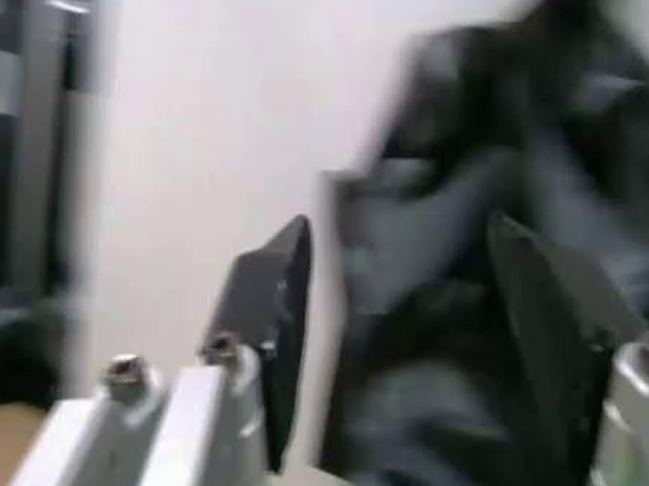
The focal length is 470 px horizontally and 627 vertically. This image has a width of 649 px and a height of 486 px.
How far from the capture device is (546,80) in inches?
14.01

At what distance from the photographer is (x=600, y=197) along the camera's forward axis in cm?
32.9

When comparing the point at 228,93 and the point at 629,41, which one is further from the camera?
the point at 228,93

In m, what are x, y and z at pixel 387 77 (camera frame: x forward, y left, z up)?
(0.508, -0.069, 0.135)

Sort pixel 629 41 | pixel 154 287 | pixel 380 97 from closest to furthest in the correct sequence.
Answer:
1. pixel 629 41
2. pixel 380 97
3. pixel 154 287

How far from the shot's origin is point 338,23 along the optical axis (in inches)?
21.66

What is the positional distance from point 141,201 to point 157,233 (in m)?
0.059

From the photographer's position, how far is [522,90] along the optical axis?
0.362 metres

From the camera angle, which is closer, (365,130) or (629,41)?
(629,41)

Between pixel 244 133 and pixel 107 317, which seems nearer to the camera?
pixel 244 133

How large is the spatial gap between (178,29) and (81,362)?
1.585ft

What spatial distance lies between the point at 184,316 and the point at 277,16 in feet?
1.149

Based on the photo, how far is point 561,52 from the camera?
1.159 feet

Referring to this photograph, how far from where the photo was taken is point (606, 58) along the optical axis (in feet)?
1.100

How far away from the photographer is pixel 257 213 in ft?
2.049

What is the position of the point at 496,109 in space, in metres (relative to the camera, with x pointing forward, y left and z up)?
(0.369, -0.138, 0.081)

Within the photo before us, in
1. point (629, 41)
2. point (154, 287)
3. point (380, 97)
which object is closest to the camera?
point (629, 41)

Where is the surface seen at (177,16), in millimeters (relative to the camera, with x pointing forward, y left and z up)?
(740, 227, 264)

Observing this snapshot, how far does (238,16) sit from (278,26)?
3.22 inches

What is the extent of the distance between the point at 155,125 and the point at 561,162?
0.625m

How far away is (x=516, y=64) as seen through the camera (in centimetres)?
36.6

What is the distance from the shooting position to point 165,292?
743mm

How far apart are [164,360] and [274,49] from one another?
0.394 m
